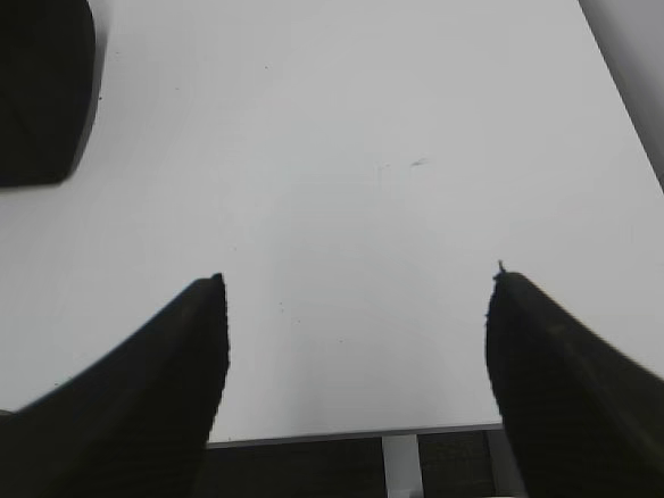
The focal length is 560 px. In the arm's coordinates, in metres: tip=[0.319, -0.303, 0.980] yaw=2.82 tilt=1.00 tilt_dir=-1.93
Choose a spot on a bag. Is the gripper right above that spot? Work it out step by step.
Bag: at (41, 66)
Where the gripper would land: (331, 465)
Error right in the image ≈ -0.181 m
Error up in the image ≈ 0.215 m
Image right, in the arm's axes = (cos(yaw), sin(yaw)) = (cos(2.82), sin(2.82)) = (-0.949, 0.316)
Image up, in the arm's axes = (-sin(yaw), cos(yaw)) = (-0.316, -0.949)
Move = error right × image right + error up × image up = -0.181 × (-0.949, 0.316) + 0.215 × (-0.316, -0.949) = (0.104, -0.261) m
New position = tip + move = (0.319, -0.303) + (0.104, -0.261) = (0.423, -0.564) m
Distance to move = √(0.104² + (-0.261)²) = 0.281 m
Lined up (within 0.02 m)? 0.281 ≥ 0.02, so no
